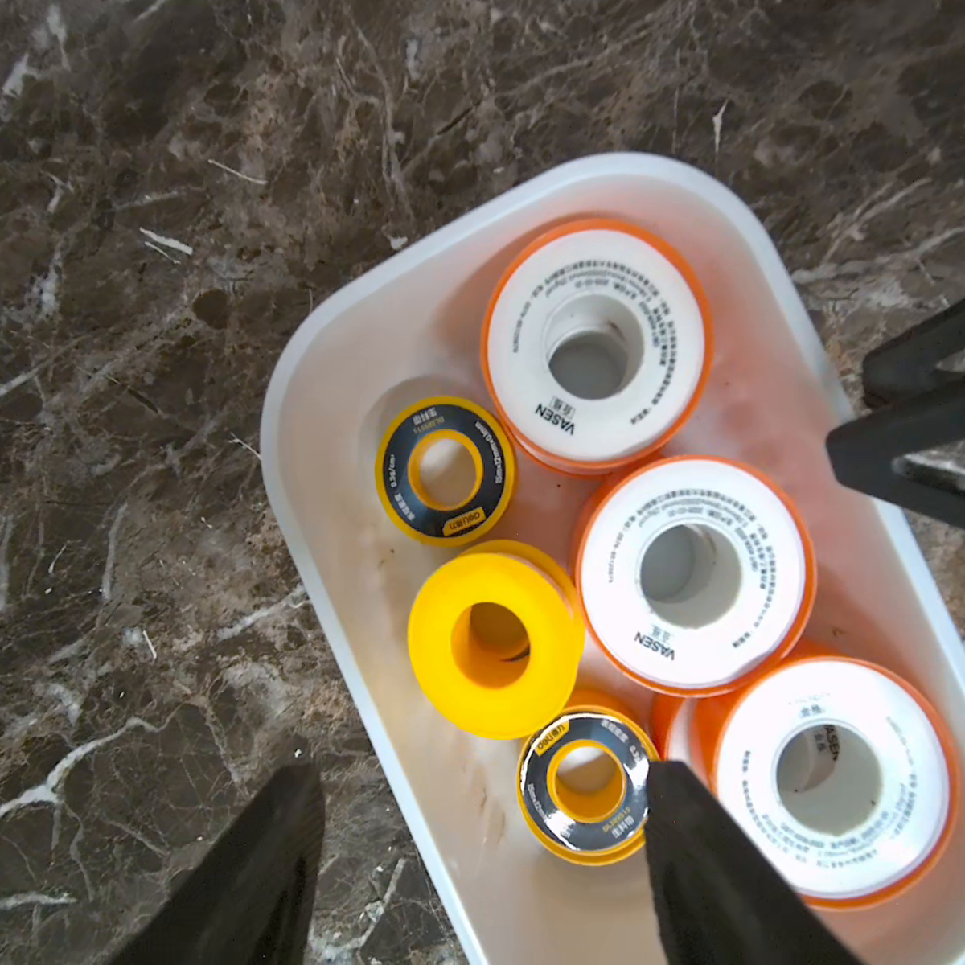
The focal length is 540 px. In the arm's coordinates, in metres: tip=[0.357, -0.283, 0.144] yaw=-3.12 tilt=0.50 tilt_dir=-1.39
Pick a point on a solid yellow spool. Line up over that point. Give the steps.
Solid yellow spool: at (498, 688)
Spot straight below the gripper: (504, 635)
Error right in the picture ≈ -0.001 m
Error up in the picture ≈ -0.012 m
Picture right, in the arm's axes = (cos(yaw), sin(yaw)) = (cos(-3.12), sin(-3.12)) = (-1.000, -0.022)
Picture up, in the arm's axes = (-sin(yaw), cos(yaw)) = (0.022, -1.000)
Move = error right * picture right + error up * picture up = -0.001 * (-1.000, -0.022) + (-0.012) * (0.022, -1.000) = (0.001, 0.012) m
New position = tip + move = (0.357, -0.283) + (0.001, 0.012) = (0.358, -0.271) m
Length of the move = sqrt(0.001^2 + 0.012^2) = 0.012 m
Lined up to begin with (within 0.02 m)? 0.012 < 0.02, so yes
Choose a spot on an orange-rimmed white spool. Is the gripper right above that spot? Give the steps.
Orange-rimmed white spool: at (595, 333)
Spot straight below the gripper: (504, 635)
Error right in the picture ≈ 0.032 m
Error up in the picture ≈ 0.101 m
Picture right, in the arm's axes = (cos(yaw), sin(yaw)) = (cos(-3.12), sin(-3.12)) = (-1.000, -0.022)
Picture up, in the arm's axes = (-sin(yaw), cos(yaw)) = (0.022, -1.000)
Move = error right * picture right + error up * picture up = 0.032 * (-1.000, -0.022) + 0.101 * (0.022, -1.000) = (-0.030, -0.102) m
New position = tip + move = (0.357, -0.283) + (-0.030, -0.102) = (0.327, -0.385) m
Length of the move = sqrt((-0.030)^2 + (-0.102)^2) = 0.106 m
Lined up (within 0.02 m)? 0.106 >= 0.02, so no
